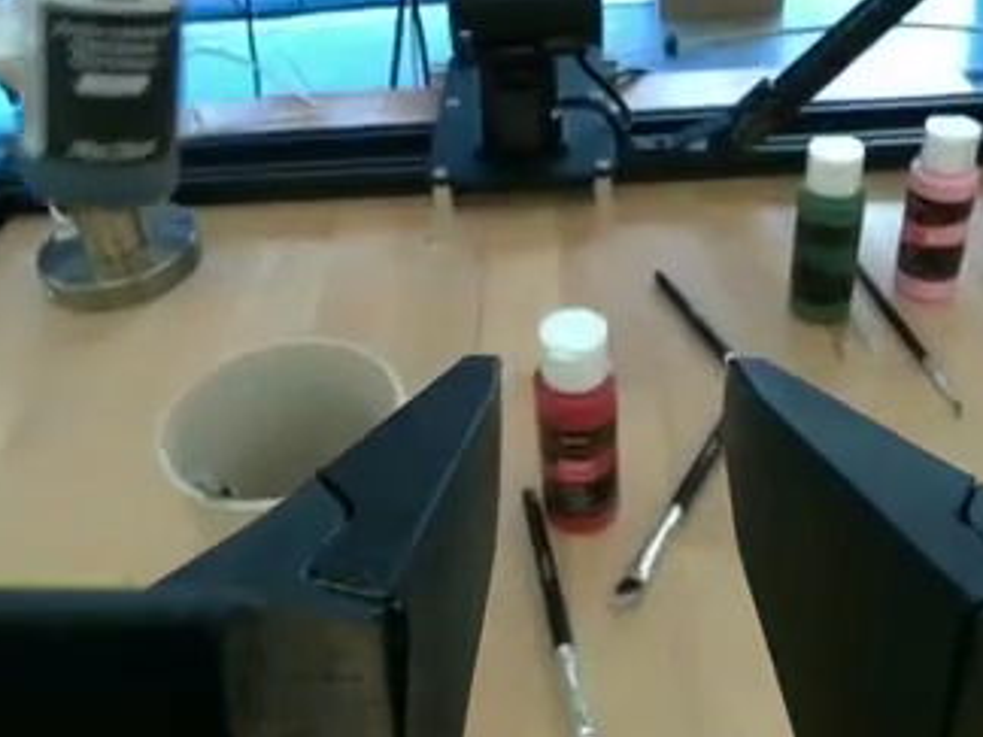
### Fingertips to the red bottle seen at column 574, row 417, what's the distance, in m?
0.280 metres

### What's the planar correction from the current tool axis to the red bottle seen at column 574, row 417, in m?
right 0.011 metres; down 0.145 metres

